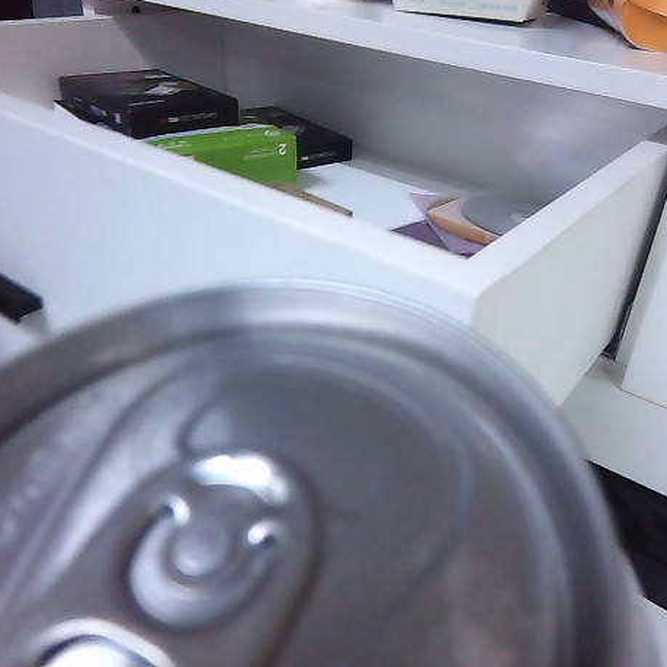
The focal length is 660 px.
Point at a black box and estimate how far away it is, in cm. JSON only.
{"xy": [147, 98], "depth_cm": 53.2}
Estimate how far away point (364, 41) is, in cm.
48.1
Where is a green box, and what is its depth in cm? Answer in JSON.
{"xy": [236, 147], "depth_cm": 52.8}
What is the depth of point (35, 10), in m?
1.445
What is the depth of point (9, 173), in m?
0.316
